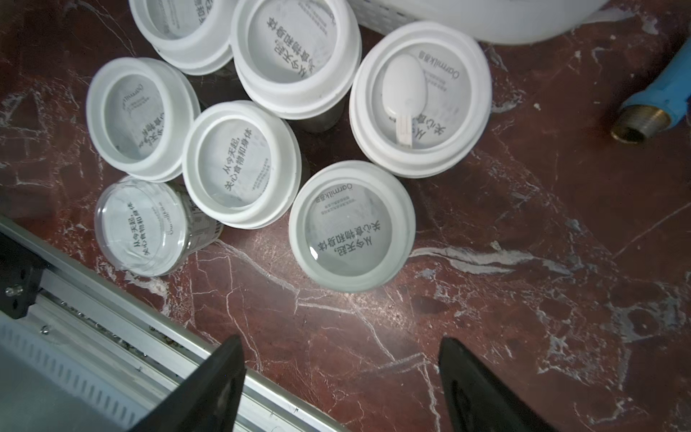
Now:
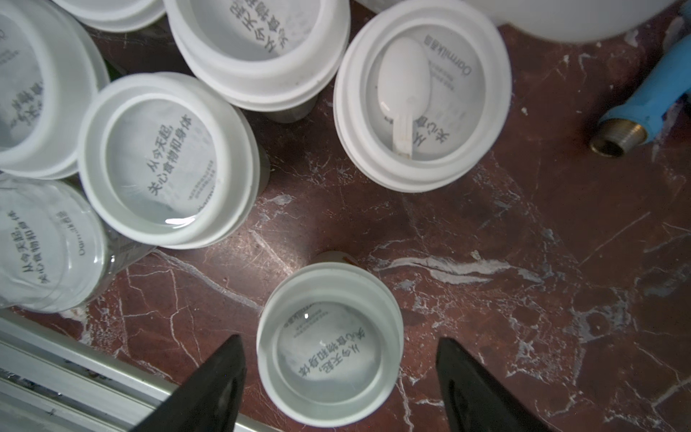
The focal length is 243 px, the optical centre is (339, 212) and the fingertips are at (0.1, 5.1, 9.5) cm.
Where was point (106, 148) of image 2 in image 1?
[198, 156]
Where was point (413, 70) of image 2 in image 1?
[410, 78]
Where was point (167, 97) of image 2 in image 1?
[236, 116]
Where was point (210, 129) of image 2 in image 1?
[265, 134]
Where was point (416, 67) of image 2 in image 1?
[412, 75]
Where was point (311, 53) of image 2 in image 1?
[331, 72]
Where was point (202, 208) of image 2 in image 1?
[261, 194]
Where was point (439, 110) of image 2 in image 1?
[435, 109]
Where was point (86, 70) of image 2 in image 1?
[188, 105]
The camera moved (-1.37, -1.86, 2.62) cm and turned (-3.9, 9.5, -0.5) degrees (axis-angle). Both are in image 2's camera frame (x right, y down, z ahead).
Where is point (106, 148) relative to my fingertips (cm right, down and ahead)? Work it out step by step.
Same point in image 1: (198, 156)
Lens distortion: small, but non-square pixels can throw off triangulation
Estimated depth: about 10.1 cm
Right of the camera: about -9.7 cm
Down from the camera: about -2.5 cm
Offset = (right, down, depth) - fingertips = (-9.7, -2.5, 10.1) - (0.1, 5.1, 9.5) = (-9.8, -7.6, 0.6) cm
Would closing now pinch that exact spot? no
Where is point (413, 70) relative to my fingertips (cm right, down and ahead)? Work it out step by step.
Same point in image 1: (410, 78)
Lens distortion: small
Corrected for the turn = (410, 78) rotated by (3.9, -9.5, 0.5) degrees = (371, 61)
Parallax in x = 371 - 413 = -42 px
Pixels from centre = 371 - 339 = 32 px
Depth = (focal length * move right - pixels from centre * move ahead) / parallax = (243 * (-1.37) - 32 * 2.62) / (-42) = (-332.91 - 83.84) / (-42) = -416.75 / (-42) = 9.9 cm
Right of the camera: about 3.0 cm
Down from the camera: about -5.4 cm
Offset = (right, down, depth) - fingertips = (3.0, -5.4, 9.9) - (0.1, 5.1, 9.5) = (2.9, -10.5, 0.4) cm
Would closing now pinch that exact spot? no
